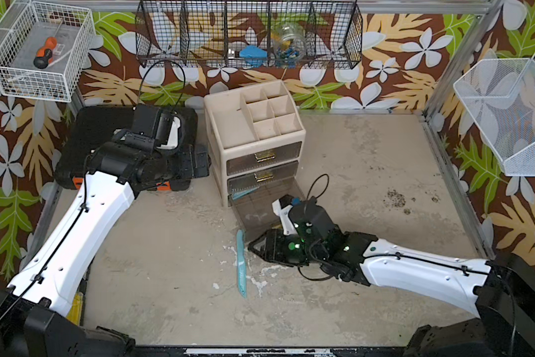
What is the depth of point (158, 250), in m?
0.929
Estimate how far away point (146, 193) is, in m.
1.032
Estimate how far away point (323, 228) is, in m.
0.654
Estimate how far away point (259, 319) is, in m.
0.826
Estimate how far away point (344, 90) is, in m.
1.207
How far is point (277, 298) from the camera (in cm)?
85.5
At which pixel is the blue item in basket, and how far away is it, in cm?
(253, 54), 96.9 cm
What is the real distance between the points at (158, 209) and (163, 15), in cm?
52.1
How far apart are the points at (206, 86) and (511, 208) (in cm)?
90.3
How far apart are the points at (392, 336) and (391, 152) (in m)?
0.538
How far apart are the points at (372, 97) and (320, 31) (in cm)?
36.2
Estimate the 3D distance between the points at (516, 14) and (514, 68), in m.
0.132
